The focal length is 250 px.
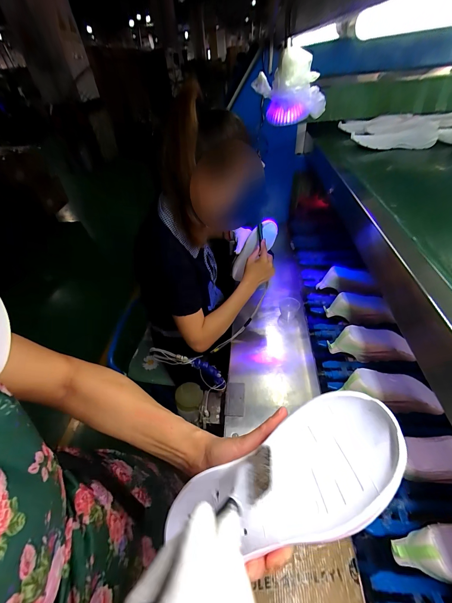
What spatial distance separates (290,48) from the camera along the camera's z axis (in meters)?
0.481

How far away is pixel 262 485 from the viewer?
23.3 centimetres

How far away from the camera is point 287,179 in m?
1.158

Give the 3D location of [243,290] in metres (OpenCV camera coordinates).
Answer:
(0.046, -0.031, 0.691)

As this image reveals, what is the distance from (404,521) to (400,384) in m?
0.258

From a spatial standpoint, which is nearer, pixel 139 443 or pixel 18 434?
pixel 18 434

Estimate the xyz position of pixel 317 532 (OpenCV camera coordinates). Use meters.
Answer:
(0.070, 0.178, 0.197)

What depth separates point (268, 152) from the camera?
103.0 cm

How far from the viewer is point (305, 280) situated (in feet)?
3.268

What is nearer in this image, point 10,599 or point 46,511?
point 10,599

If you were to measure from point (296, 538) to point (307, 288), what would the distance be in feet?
2.751

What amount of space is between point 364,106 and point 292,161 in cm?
30.5

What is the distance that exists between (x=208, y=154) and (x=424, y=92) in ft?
2.929

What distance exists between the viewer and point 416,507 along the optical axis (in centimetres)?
48.6

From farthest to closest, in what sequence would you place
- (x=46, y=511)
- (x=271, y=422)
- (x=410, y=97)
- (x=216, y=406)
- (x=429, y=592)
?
(x=410, y=97) → (x=216, y=406) → (x=429, y=592) → (x=271, y=422) → (x=46, y=511)

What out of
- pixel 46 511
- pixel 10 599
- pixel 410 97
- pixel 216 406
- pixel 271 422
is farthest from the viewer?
pixel 410 97

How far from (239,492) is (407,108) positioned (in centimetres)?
137.7

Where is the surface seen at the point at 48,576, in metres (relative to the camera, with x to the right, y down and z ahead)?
(-0.129, 0.200, 0.186)

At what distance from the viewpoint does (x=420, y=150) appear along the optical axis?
2.618 feet

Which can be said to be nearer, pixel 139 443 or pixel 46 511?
pixel 46 511

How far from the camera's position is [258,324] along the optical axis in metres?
0.792

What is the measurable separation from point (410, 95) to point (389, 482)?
1.317m

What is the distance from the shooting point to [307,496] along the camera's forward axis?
21.7 centimetres
